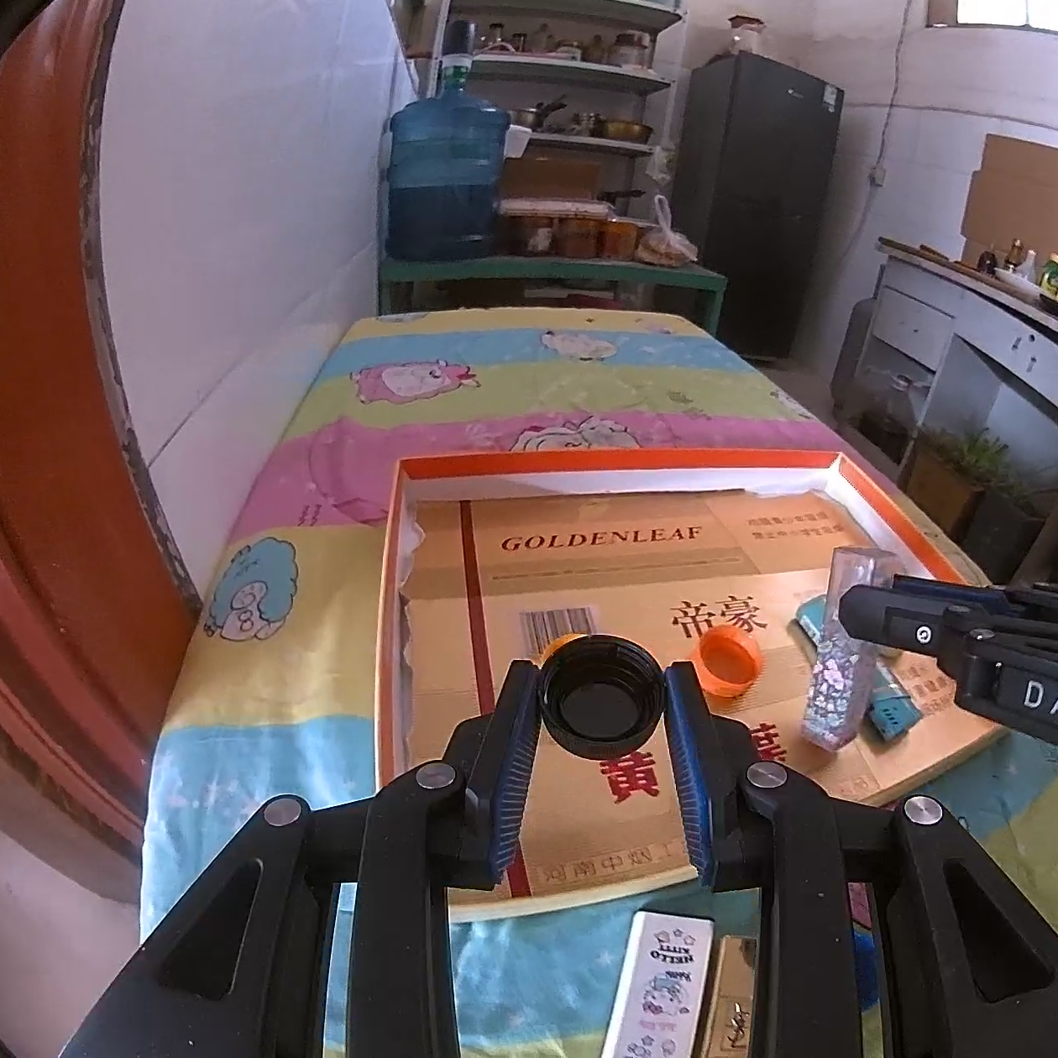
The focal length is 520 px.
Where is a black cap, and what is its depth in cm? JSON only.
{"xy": [604, 695], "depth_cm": 12.3}
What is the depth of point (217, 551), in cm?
23.8
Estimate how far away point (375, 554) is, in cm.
25.3
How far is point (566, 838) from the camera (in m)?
0.156
